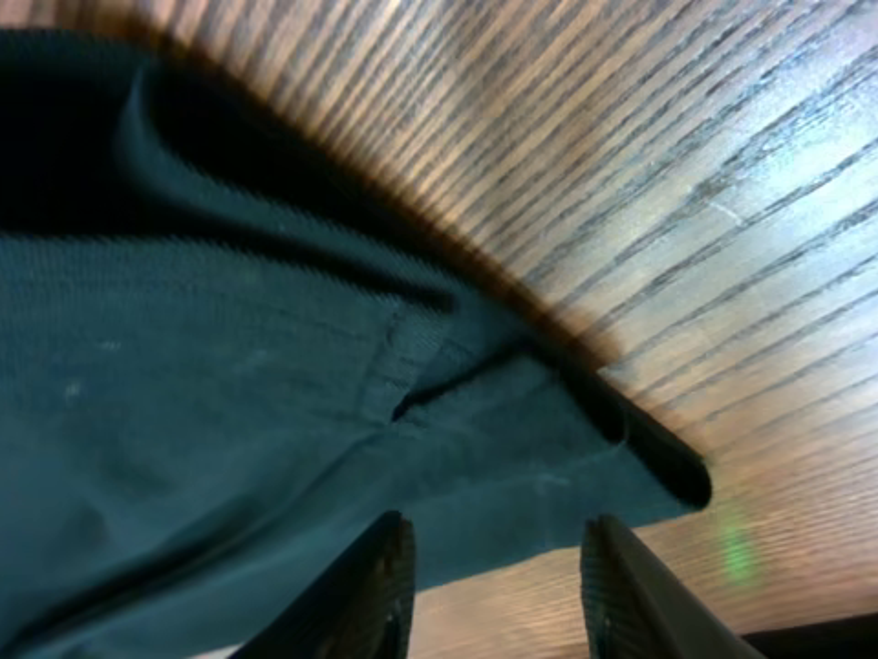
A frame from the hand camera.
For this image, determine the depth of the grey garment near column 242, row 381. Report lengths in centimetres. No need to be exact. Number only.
14

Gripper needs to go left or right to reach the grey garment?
left

